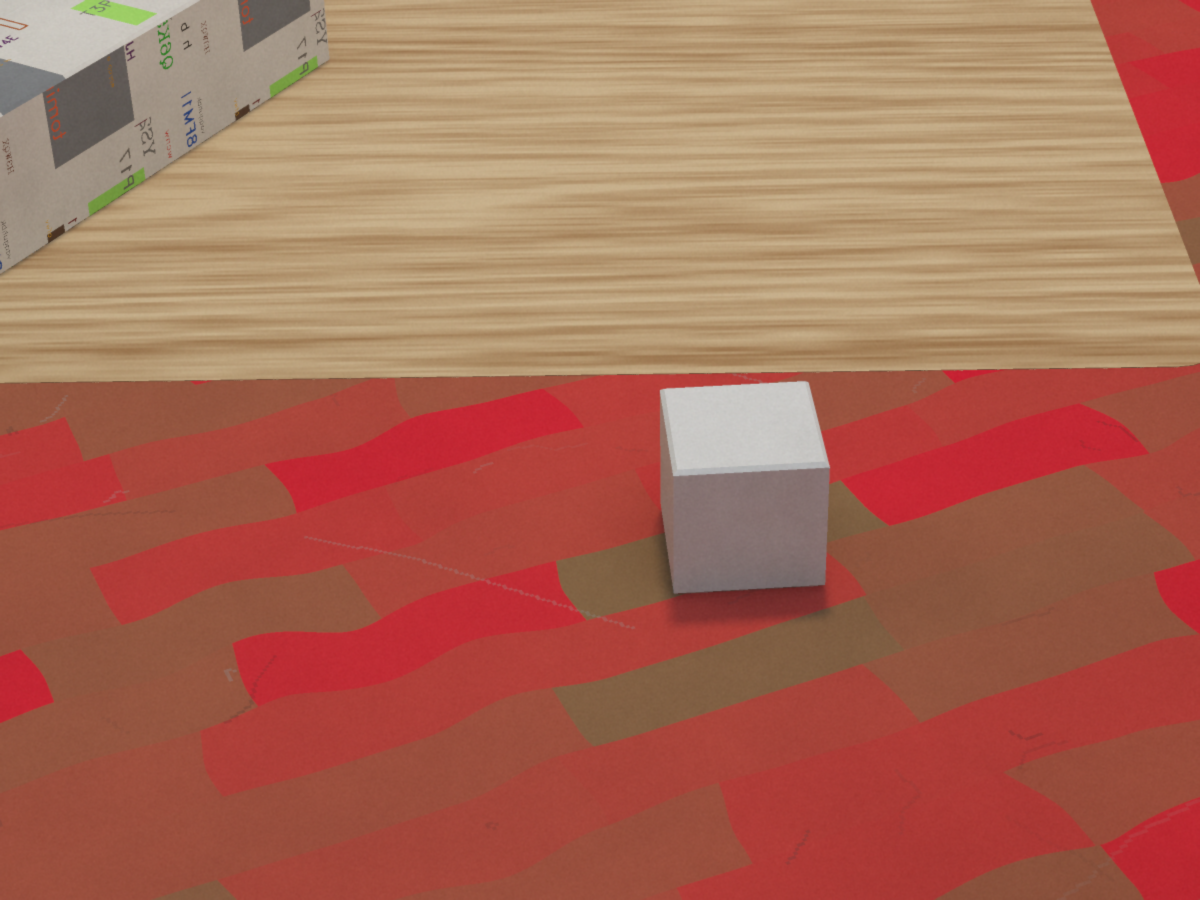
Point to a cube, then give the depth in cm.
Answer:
(743, 487), 43.5 cm

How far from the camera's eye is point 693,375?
0.510 meters

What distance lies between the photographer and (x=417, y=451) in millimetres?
489

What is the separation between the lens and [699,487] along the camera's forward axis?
434 mm

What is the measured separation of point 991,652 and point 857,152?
192mm

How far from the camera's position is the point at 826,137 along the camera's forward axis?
0.597 metres

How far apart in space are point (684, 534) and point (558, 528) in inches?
1.39

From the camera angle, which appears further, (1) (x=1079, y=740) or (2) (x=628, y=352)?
(2) (x=628, y=352)

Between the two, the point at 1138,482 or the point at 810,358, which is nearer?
the point at 1138,482

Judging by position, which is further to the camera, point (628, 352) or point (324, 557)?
point (628, 352)

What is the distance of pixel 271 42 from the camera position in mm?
614

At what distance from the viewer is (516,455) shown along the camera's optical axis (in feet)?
1.598

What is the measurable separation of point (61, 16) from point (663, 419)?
0.212m

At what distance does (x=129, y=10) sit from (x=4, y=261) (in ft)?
0.237

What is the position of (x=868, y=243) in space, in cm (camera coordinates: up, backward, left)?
(4.7, -55.4, -6.1)

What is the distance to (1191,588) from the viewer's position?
44.7 centimetres

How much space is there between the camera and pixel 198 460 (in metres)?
0.488

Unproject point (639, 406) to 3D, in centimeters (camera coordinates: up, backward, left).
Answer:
(0.9, -50.1, -0.8)
